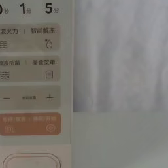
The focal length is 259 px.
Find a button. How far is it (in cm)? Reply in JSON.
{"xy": [33, 165], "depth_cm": 26.2}
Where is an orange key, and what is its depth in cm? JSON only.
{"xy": [29, 124], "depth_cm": 24.4}
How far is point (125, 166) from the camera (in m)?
0.327
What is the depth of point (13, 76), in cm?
22.7
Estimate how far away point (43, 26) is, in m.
0.211
